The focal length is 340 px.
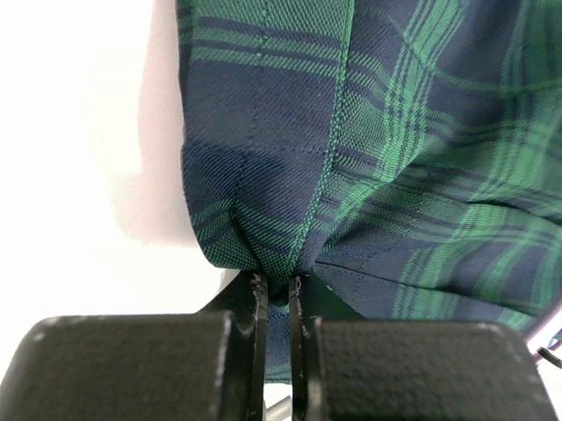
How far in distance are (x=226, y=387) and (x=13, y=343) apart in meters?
0.117

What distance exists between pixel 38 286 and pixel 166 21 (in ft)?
0.328

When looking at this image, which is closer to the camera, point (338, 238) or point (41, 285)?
point (41, 285)

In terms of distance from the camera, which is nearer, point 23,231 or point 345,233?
point 23,231

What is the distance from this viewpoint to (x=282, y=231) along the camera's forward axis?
109 mm

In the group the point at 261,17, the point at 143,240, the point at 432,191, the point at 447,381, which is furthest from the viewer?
the point at 432,191

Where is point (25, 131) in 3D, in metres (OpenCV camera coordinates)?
(-0.077, -0.024, 0.103)

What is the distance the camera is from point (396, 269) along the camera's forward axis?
0.558 ft

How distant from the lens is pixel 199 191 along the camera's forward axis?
0.358ft

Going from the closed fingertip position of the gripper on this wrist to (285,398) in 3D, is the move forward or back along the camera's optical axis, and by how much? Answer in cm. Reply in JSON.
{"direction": "forward", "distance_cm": 4.7}

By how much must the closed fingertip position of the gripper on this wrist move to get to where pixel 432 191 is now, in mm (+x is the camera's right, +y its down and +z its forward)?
(74, -26, 14)

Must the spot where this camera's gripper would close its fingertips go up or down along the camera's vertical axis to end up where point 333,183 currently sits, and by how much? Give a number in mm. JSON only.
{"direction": "up", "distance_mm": 26}

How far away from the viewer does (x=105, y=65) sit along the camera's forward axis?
112mm

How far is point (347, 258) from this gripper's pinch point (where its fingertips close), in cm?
3.4

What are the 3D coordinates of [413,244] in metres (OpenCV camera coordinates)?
(0.064, 0.017, 0.167)

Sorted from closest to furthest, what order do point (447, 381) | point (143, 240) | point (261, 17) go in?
point (447, 381)
point (261, 17)
point (143, 240)

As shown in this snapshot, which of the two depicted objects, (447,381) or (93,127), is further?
(93,127)

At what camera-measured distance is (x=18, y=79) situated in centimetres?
10.0

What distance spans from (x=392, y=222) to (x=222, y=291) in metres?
0.094

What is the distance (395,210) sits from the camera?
158 millimetres

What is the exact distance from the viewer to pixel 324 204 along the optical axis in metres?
0.115

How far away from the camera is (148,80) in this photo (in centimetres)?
11.9

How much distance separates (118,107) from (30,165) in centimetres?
3.3

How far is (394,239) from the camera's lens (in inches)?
6.38

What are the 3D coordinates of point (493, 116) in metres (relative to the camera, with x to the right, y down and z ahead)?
(0.104, -0.046, 0.167)

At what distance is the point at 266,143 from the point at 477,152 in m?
0.117

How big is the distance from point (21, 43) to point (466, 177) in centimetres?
18.0
